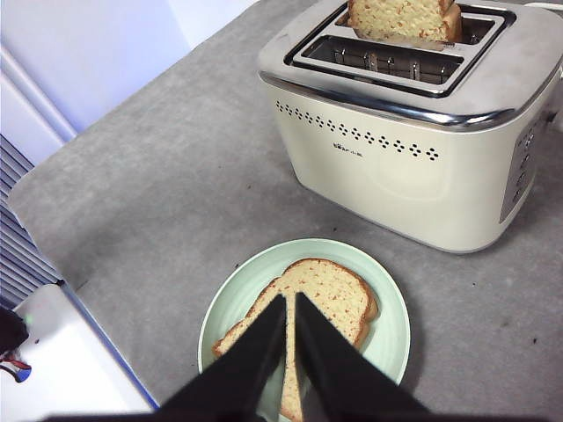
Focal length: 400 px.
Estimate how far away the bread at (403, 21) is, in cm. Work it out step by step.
Actual span ~ 10.6 cm
Endpoints: (348, 21), (460, 21)
Span in pixels = 460 - 348 = 112 px
Depth = focal length * actual span / span in pixels = 400 * 10.6 / 112 = 37.9 cm
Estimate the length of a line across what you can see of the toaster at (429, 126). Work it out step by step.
Actual span ~ 23.5 cm
Endpoints: (277, 125), (544, 127)
Span in pixels = sqrt((544 - 277)**2 + (127 - 125)**2) = 267 px
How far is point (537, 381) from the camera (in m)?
0.312
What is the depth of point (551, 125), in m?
0.340
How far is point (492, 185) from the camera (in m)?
0.309
